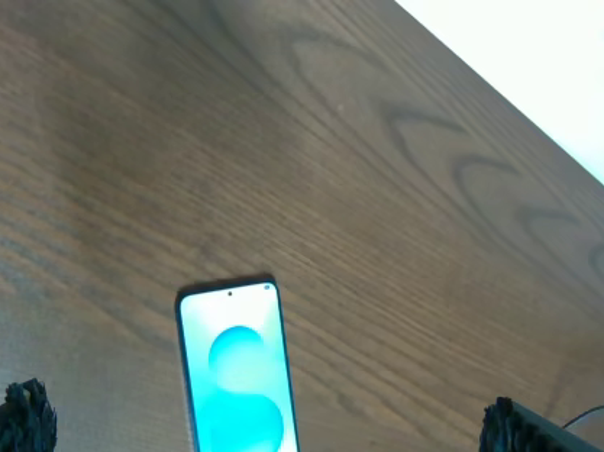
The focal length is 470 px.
1. Does the phone at (x=229, y=316) lie closer than 0.3m to the tips of the claw?
Yes.
